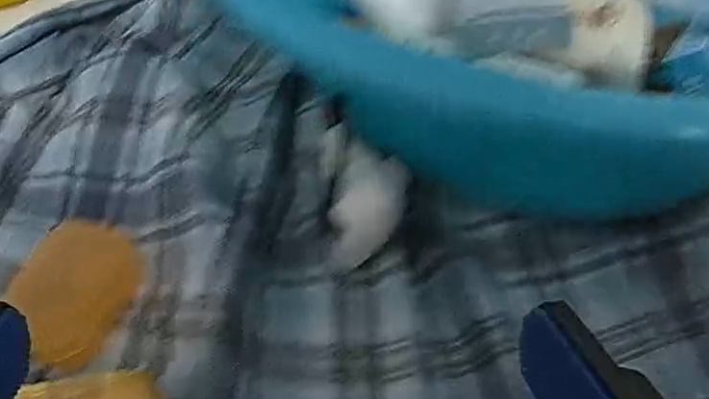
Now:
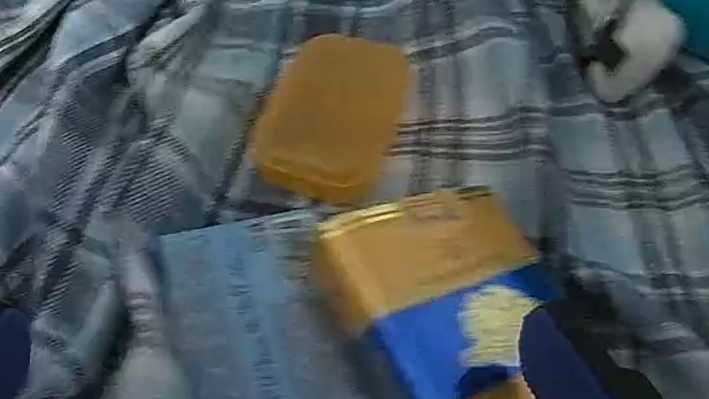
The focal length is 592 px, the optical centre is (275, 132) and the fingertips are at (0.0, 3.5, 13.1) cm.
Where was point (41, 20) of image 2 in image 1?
out of view
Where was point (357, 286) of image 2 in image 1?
out of view
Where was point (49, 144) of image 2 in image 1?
out of view
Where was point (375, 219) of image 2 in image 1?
[32, 394]
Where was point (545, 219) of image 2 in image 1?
[211, 397]
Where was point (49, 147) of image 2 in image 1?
out of view
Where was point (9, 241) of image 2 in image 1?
out of view
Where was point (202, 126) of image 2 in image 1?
out of view
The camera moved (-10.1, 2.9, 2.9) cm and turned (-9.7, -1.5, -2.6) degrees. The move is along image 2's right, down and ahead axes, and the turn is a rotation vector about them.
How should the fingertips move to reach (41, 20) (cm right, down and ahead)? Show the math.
Match in image 1: out of view, so can't triangulate
Depth ≈ 22.9 cm
Right of the camera ≈ -9.7 cm
Down from the camera ≈ -4.7 cm
Offset = (right, down, depth) - fingertips = (-9.7, -4.7, 22.9) - (0.0, 3.5, 13.1) = (-9.7, -8.2, 9.8) cm
Between the fingers? no
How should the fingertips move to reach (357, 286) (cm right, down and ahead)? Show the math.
Match in image 1: out of view, so can't triangulate
Depth ≈ 13.4 cm
Right of the camera = (x - centre x) * depth / focal length = (357 - 275) * 13.4 / 592 = 1.9 cm
Down from the camera = (y - centre y) * depth / focal length = (286 - 132) * 13.4 / 592 = 3.5 cm
Offset = (right, down, depth) - fingertips = (1.9, 3.5, 13.4) - (0.0, 3.5, 13.1) = (1.9, 0.0, 0.3) cm
Between the fingers? yes
